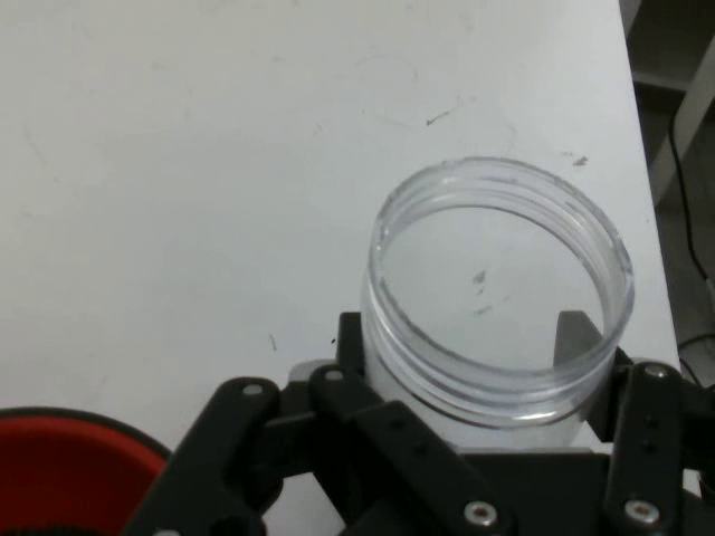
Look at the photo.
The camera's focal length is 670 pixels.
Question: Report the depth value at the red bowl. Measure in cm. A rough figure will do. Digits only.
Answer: 25

